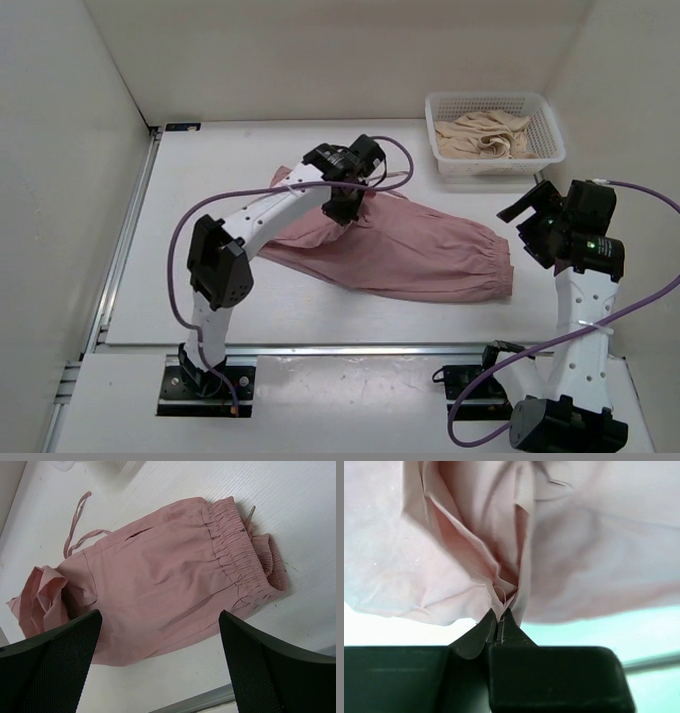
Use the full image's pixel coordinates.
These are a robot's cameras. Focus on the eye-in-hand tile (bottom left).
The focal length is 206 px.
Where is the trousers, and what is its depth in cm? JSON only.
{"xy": [168, 566], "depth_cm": 32.8}
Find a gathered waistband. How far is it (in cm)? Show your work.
Location: (236, 555)
Edge pixels: (219, 500), (270, 598)
Size in pixels = √((270 - 219)² + (598 - 500)²) = 110 px
Actual size ≈ 14.7 cm
Depth = focal length × actual size / size in pixels = 206 × 14.7 / 110 = 27.5 cm
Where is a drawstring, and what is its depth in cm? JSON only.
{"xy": [76, 519], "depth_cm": 47.8}
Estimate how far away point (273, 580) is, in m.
0.289
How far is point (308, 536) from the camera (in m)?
0.268
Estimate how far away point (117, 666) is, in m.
0.519
